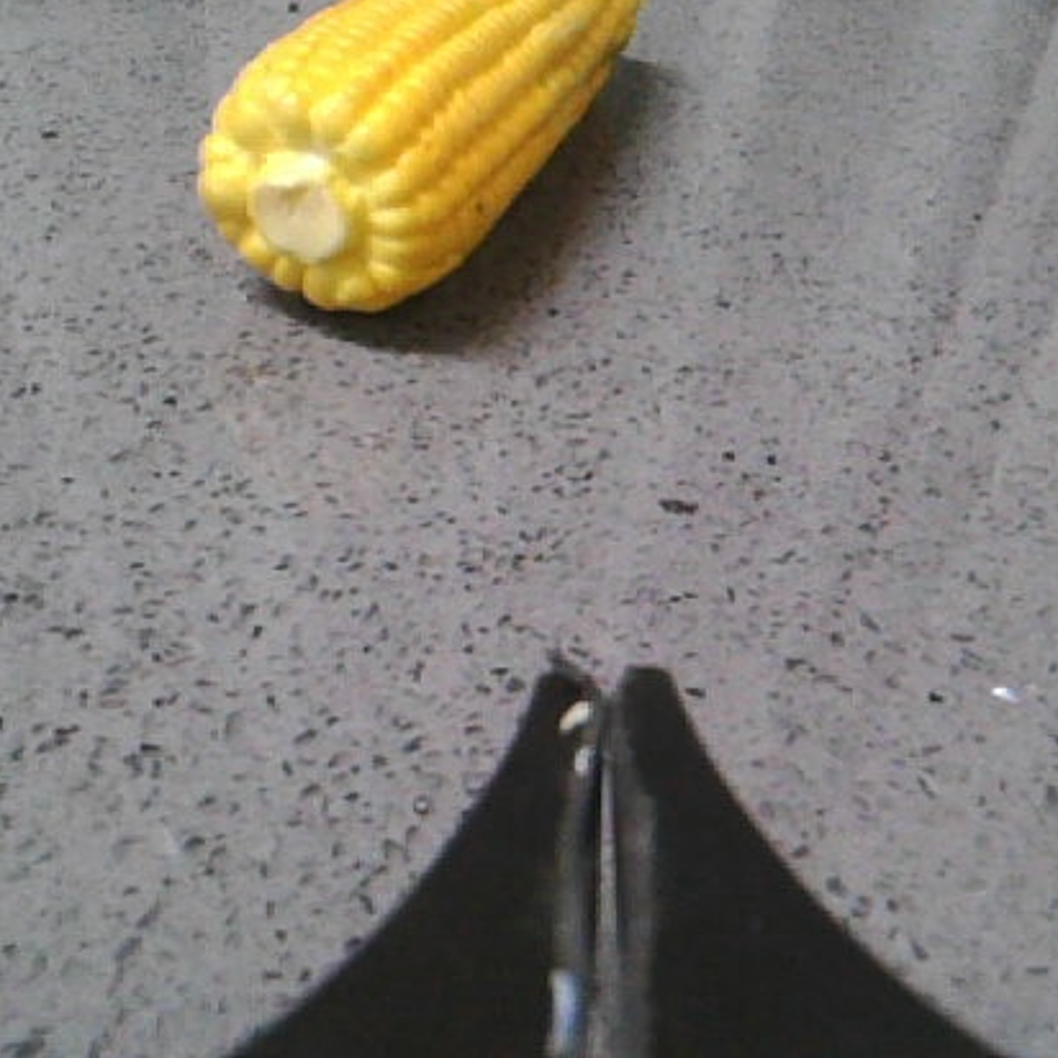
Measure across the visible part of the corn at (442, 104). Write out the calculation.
Real size ≈ 4.7 cm
Edge pixels: (326, 11), (532, 176)
Size in pixels = √((532 − 326)² + (176 − 11)²) = 264 px
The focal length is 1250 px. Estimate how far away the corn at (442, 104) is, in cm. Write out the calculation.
Depth = focal length × real size ÷ size in pixels = 1250 × 4.7 ÷ 264 = 22.3 cm
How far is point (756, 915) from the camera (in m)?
0.075
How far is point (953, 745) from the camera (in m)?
0.173
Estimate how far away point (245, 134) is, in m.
0.212
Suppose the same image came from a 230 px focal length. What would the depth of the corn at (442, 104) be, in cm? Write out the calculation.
Depth = focal length × real size ÷ size in pixels = 230 × 4.7 ÷ 264 = 4.1 cm
